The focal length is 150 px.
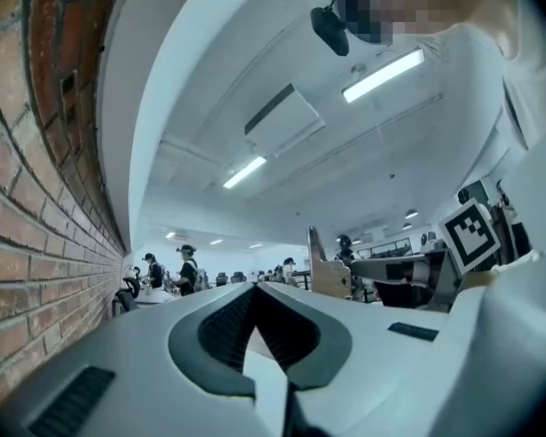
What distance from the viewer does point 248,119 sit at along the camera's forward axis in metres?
2.10

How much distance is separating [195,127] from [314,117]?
1799 mm

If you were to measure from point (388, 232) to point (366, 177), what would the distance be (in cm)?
312.6

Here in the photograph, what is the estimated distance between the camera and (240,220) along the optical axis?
4.39 metres

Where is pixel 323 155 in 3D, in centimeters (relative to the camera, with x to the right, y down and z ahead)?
(117.8, -143.5, 327.0)

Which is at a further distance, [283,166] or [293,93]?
[283,166]

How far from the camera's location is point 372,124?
245.4 centimetres

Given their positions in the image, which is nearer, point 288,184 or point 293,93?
point 293,93

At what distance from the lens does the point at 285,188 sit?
439.6cm

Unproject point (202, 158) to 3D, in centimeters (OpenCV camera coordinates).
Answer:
(-115.5, -98.4, 222.9)

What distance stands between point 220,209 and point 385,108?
14.537 ft

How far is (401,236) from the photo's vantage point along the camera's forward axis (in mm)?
5262

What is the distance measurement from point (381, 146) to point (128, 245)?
518.7 centimetres

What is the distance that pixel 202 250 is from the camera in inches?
192.53

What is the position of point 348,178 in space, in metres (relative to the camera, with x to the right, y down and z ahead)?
(2.214, -1.131, 4.138)

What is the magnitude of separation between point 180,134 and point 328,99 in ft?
8.13

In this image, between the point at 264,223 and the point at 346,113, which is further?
the point at 264,223

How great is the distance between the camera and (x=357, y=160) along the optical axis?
11.311ft

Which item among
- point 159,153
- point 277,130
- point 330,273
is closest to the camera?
point 330,273

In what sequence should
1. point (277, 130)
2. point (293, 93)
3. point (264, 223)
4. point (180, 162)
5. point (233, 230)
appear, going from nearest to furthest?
1. point (293, 93)
2. point (277, 130)
3. point (180, 162)
4. point (233, 230)
5. point (264, 223)

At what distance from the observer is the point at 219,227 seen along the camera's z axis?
390.4 centimetres

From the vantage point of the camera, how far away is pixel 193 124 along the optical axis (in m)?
1.91

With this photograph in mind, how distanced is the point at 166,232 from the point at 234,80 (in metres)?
4.55
